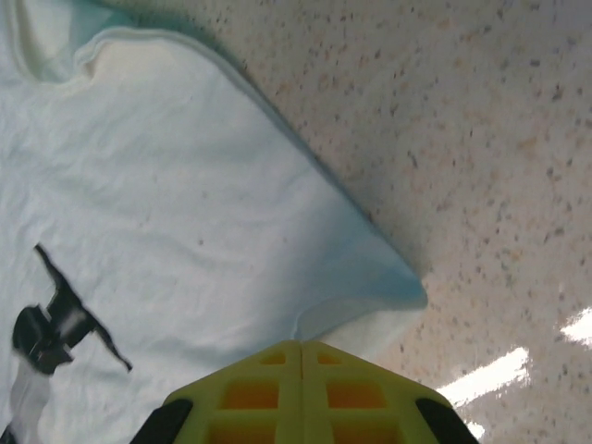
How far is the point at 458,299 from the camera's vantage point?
0.165 metres

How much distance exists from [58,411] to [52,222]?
15.7 centimetres

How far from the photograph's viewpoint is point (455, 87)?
153mm

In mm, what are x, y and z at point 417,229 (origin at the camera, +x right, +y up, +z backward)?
(56, -2, -167)

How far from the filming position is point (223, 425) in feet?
0.190

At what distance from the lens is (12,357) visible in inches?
12.04

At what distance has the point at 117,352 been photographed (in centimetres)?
25.6

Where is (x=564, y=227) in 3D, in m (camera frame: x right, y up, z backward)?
(0.109, -0.001, -0.146)

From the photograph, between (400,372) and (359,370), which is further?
(400,372)

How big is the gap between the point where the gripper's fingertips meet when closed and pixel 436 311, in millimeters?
100

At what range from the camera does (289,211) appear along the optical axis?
0.190m

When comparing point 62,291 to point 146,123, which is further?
point 62,291

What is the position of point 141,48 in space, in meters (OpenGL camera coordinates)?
(-0.092, 0.104, -0.210)

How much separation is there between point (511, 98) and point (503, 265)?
70 millimetres

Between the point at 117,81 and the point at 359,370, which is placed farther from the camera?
the point at 117,81

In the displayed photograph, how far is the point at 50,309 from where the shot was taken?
27.7 centimetres

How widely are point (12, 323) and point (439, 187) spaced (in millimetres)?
346

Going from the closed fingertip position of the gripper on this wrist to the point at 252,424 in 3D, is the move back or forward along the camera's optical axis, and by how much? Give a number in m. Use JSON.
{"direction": "back", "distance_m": 0.035}

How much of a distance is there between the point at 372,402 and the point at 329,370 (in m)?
0.010

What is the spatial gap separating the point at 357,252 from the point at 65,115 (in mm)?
214

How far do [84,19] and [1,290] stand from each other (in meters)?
0.228

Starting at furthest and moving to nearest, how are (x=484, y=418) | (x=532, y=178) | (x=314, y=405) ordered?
(x=484, y=418) → (x=532, y=178) → (x=314, y=405)

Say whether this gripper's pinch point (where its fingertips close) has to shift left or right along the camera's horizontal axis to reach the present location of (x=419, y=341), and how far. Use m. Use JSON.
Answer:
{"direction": "right", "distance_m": 0.058}

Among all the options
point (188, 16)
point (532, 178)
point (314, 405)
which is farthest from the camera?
point (188, 16)

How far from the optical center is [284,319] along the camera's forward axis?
20.1cm

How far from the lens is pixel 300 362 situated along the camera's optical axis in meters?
0.077

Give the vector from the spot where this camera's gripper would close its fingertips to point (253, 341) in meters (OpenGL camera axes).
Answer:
(-0.027, -0.033, -0.118)
